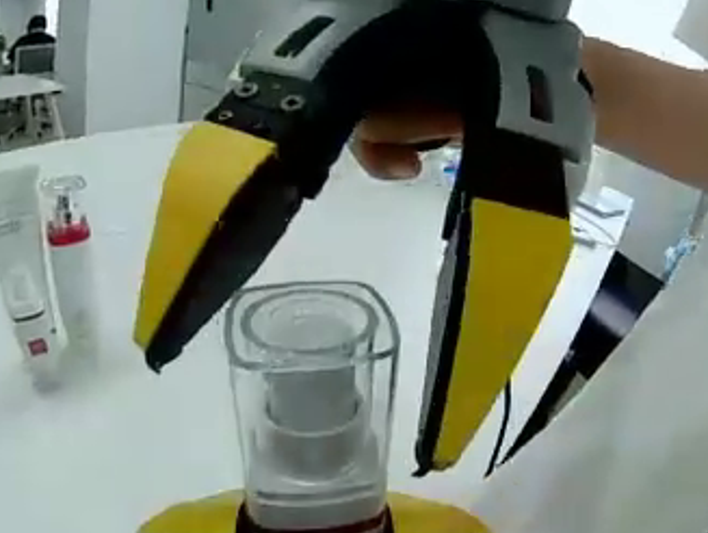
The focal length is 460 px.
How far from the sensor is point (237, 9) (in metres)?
3.022

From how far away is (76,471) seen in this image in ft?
0.874

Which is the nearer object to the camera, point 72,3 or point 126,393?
point 126,393

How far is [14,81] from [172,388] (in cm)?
296.3

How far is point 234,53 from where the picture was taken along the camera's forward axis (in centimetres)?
316.0

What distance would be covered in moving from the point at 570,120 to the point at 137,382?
38.4 cm

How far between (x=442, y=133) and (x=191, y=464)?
284 millimetres

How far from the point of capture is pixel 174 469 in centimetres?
29.5

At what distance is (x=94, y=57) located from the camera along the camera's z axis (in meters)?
2.184

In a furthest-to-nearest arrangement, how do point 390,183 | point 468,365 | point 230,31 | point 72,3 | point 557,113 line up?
1. point 230,31
2. point 72,3
3. point 390,183
4. point 557,113
5. point 468,365

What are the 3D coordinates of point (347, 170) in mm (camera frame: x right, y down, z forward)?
(-13, -222, 1041)

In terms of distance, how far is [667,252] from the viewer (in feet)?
4.405

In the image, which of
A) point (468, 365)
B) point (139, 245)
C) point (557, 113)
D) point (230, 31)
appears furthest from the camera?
point (230, 31)

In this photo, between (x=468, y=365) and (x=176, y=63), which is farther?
(x=176, y=63)

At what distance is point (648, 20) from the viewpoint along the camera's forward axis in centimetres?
169.9

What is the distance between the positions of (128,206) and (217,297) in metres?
0.679

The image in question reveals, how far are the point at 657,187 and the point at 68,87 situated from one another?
3431 mm

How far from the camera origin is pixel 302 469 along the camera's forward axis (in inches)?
2.95

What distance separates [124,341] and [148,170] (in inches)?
21.56

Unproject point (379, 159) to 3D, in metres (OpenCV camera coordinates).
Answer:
(0.010, -0.041, 0.174)

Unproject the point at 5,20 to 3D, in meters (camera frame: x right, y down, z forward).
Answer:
(-4.182, -3.143, 3.802)

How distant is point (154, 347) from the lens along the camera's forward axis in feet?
0.259

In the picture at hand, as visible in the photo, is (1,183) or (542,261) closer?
(542,261)
